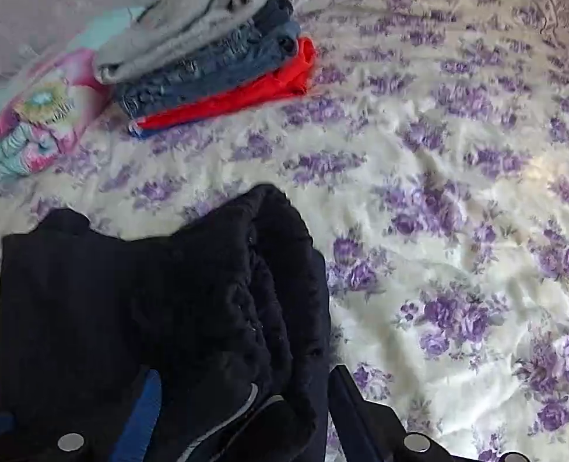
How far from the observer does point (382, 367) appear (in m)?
0.17

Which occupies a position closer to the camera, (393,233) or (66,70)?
(393,233)

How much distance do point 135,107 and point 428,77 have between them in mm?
355

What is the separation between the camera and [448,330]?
18.1cm

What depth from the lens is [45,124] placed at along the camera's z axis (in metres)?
0.41

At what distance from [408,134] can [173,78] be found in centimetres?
26.7

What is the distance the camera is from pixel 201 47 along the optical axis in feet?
1.21

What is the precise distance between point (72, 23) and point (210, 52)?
1.882ft

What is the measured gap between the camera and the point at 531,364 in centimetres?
15.5

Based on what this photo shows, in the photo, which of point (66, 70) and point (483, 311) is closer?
point (483, 311)

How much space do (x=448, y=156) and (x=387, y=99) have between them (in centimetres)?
10.6

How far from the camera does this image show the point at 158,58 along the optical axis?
34.6 cm

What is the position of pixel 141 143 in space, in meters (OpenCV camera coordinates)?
(-0.178, -0.116, 0.424)

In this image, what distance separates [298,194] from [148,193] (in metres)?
0.16

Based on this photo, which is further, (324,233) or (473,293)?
(324,233)

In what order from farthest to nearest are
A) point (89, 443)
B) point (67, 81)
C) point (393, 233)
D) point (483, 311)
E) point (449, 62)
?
point (67, 81) → point (449, 62) → point (393, 233) → point (483, 311) → point (89, 443)

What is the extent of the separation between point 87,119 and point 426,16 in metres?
0.55

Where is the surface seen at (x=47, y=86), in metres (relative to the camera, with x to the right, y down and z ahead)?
(-0.345, -0.235, 0.426)

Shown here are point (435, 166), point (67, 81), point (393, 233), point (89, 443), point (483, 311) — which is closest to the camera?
point (89, 443)

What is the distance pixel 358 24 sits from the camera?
0.49 metres

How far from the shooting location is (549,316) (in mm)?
170

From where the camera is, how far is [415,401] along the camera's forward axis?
15.9 centimetres

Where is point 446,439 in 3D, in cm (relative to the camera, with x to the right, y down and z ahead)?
(8.3, 9.8, 14.2)
